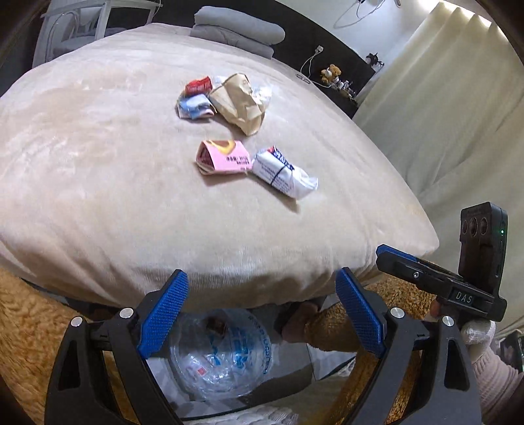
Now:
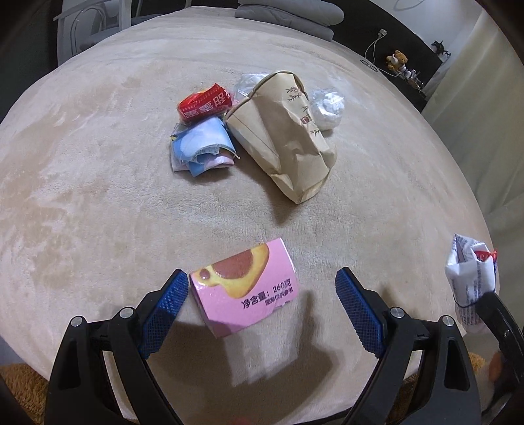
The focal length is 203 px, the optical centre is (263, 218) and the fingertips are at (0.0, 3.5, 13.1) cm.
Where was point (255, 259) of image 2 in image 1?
[229, 143]
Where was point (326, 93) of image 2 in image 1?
[260, 88]
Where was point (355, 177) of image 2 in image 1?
[278, 128]
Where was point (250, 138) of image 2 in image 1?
[222, 103]
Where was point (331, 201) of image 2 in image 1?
[264, 136]
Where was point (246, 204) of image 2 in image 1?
[220, 133]
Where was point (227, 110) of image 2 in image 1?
[209, 90]
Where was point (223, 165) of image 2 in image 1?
[208, 115]
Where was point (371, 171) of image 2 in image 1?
[289, 129]
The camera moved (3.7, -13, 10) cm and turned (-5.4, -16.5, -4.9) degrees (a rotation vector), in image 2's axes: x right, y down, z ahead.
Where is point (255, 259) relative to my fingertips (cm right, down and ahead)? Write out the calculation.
Same point in image 1: (229, 143)
Lens distortion: small
Without the rotation = (229, 143) rotated by (5.4, 16.5, 4.9) degrees = (295, 120)
Parallax in y = 120 - 259 = -139 px
Pixels from centre = 120 - 218 = -98 px
Depth = (focal length × move down - pixels from centre × move ahead) / parallax = (203 × (-13) - (-98) × 10) / (-139) = (-2639 - (-980)) / (-139) = -1659 / (-139) = 11.9 cm
Right of the camera = (x - centre x) × depth / focal length = (255 - 263) × 11.9 / 203 = -0.5 cm
Down from the camera = (y - centre y) × depth / focal length = (259 - 218) × 11.9 / 203 = 2.4 cm
Offset = (right, down, depth) - fingertips = (-0.5, 2.4, 11.9) - (0.0, 3.5, 13.1) = (-0.5, -1.1, -1.2) cm
Between the fingers? maybe
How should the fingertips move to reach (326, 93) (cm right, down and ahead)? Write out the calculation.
Same point in image 1: (260, 88)
Lens distortion: too large to triangulate
Estimated depth ≈ 17.8 cm
Right of the camera ≈ 6.7 cm
Down from the camera ≈ -13.3 cm
Offset = (right, down, depth) - fingertips = (6.7, -13.3, 17.8) - (0.0, 3.5, 13.1) = (6.7, -16.8, 4.7) cm
Between the fingers? no
